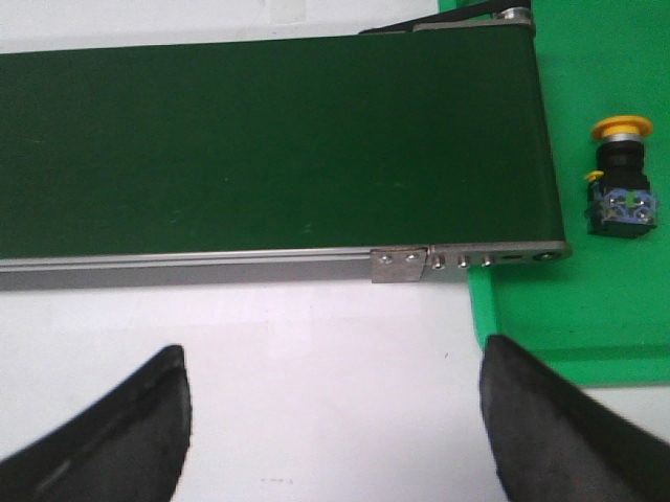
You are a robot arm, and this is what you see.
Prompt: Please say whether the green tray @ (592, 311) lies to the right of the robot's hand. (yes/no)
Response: yes

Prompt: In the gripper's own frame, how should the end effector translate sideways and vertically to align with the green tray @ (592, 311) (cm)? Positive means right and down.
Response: [17, 9]

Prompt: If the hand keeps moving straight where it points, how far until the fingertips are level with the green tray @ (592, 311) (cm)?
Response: 20

